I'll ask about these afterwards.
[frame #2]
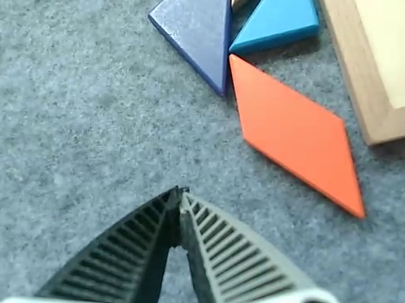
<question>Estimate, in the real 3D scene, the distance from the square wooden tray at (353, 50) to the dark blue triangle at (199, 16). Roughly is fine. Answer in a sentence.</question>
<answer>A string stretched from the square wooden tray at (353, 50) to the dark blue triangle at (199, 16) would measure 6cm.</answer>
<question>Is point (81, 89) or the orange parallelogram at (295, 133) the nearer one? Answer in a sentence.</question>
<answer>Of point (81, 89) and the orange parallelogram at (295, 133), nearest the camera position is the orange parallelogram at (295, 133).</answer>
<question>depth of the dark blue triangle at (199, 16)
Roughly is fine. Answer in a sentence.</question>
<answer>The dark blue triangle at (199, 16) is at a depth of 14cm.</answer>
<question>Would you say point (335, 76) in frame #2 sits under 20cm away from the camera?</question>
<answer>yep</answer>
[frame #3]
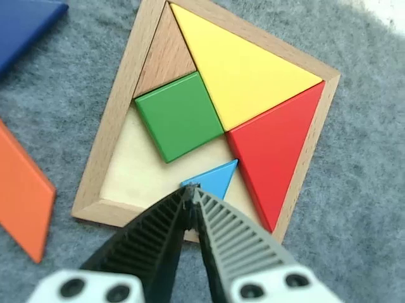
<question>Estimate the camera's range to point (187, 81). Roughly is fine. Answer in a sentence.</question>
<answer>Point (187, 81) sits 14cm from the camera.</answer>
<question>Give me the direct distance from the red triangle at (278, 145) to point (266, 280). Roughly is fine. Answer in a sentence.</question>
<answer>The straight-line distance between the red triangle at (278, 145) and point (266, 280) is 10cm.</answer>
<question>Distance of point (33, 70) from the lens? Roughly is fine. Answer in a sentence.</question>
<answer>Judging by eye, point (33, 70) is 13cm from the camera.</answer>
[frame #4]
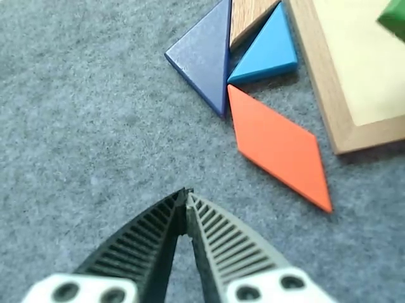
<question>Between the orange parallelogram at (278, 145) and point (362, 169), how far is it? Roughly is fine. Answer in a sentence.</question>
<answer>The estimated distance from the orange parallelogram at (278, 145) to point (362, 169) is 4cm.</answer>
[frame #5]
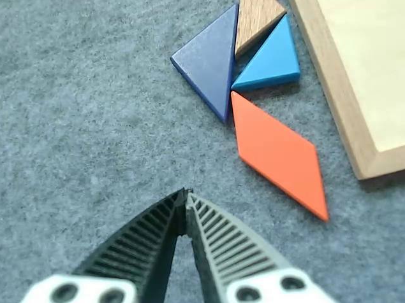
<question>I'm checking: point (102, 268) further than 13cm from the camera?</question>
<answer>nope</answer>
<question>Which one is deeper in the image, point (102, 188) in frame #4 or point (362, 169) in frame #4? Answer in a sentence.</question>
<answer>Of point (362, 169) in frame #4 and point (102, 188) in frame #4, the one sitting further away is point (102, 188) in frame #4.</answer>
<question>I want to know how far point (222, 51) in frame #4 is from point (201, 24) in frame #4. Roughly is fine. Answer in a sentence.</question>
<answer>As the crow flies, point (222, 51) in frame #4 to point (201, 24) in frame #4 is 2cm.</answer>
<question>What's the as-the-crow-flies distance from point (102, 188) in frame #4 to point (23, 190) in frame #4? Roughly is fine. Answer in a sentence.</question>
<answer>Going straight from point (102, 188) in frame #4 to point (23, 190) in frame #4 covers 5cm.</answer>
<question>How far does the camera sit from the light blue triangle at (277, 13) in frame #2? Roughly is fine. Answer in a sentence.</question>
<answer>The depth at the light blue triangle at (277, 13) in frame #2 is 14cm.</answer>
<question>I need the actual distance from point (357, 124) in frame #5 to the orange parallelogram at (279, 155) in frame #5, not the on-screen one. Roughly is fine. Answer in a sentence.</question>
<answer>The direct distance between point (357, 124) in frame #5 and the orange parallelogram at (279, 155) in frame #5 works out to 4cm.</answer>
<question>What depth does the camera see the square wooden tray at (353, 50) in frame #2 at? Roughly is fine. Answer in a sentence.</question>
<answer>The z-distance from the camera to the square wooden tray at (353, 50) in frame #2 is 13cm.</answer>
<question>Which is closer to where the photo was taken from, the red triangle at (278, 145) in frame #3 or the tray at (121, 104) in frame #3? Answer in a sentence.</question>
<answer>Of the red triangle at (278, 145) in frame #3 and the tray at (121, 104) in frame #3, the lower depth value goes to the tray.</answer>
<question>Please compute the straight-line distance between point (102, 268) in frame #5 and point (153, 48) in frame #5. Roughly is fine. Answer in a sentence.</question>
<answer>Point (102, 268) in frame #5 and point (153, 48) in frame #5 sit about 13cm from each other.</answer>
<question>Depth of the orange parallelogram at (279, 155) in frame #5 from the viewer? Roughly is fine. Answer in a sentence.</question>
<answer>Relative to the camera, the orange parallelogram at (279, 155) in frame #5 sits at a depth of 13cm.</answer>
